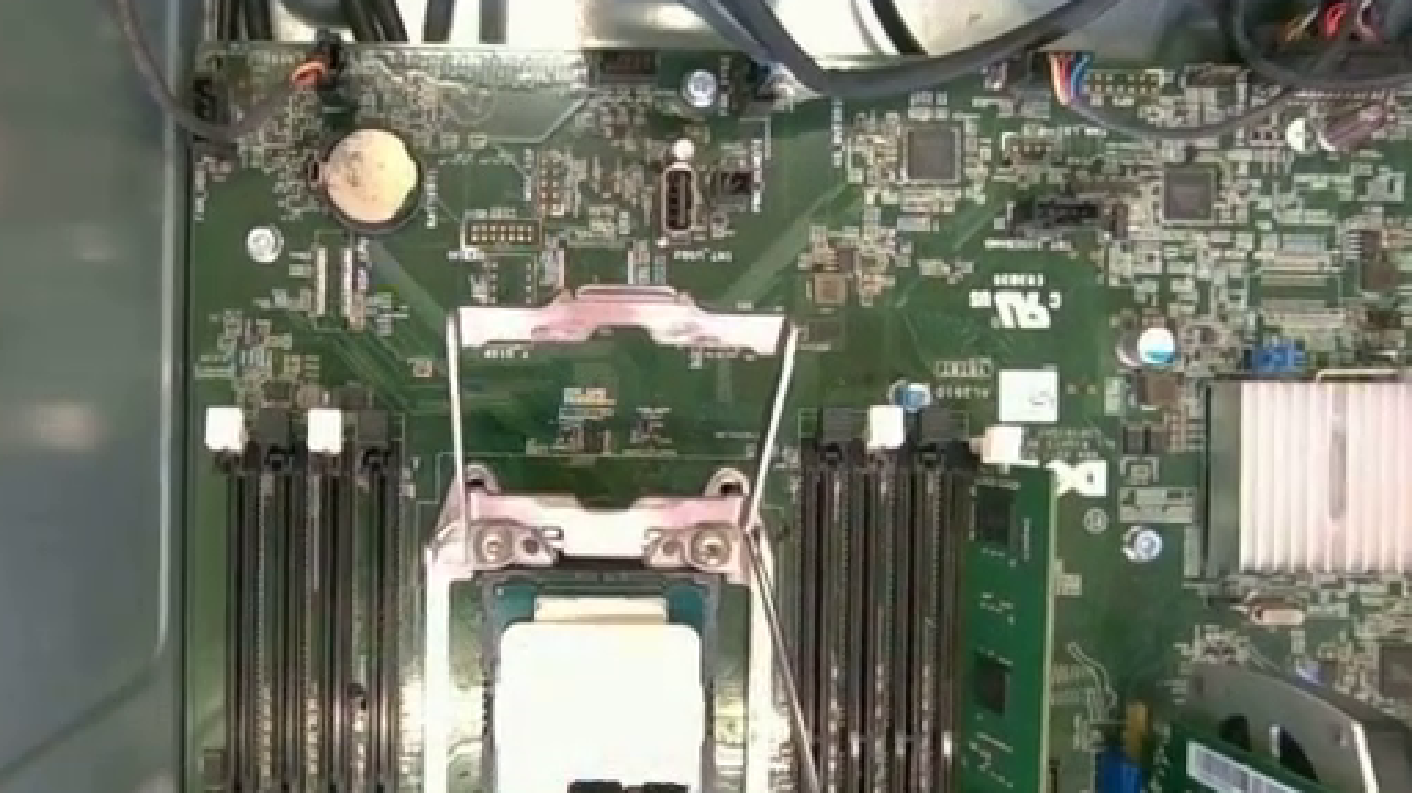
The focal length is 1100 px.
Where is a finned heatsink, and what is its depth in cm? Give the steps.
Location: (1325, 463)
Endpoints: (1321, 381), (1321, 571)
Size in pixels = 571 − 381 = 190 px
Real size ≈ 4.1 cm
Depth = focal length × real size ÷ size in pixels = 1100 × 4.1 ÷ 190 = 23.7 cm
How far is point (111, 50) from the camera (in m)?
0.200
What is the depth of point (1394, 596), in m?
0.243
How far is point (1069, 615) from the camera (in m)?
0.242
